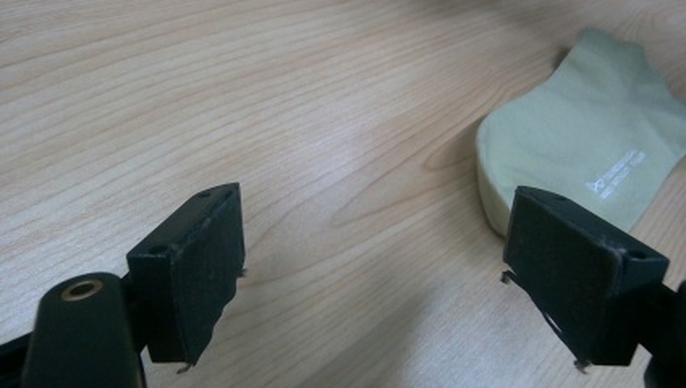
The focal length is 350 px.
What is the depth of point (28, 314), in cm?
9.4
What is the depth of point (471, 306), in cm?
12.2
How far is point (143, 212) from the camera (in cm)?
11.5
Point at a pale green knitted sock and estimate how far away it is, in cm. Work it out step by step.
Position in the image: (584, 141)
Opposite edges: (529, 94), (638, 218)
Apparent size = √((638 - 529)² + (218 - 94)²) = 165 px
Actual size ≈ 7.8 cm
Depth = focal length × actual size / apparent size = 350 × 7.8 / 165 = 16.5 cm
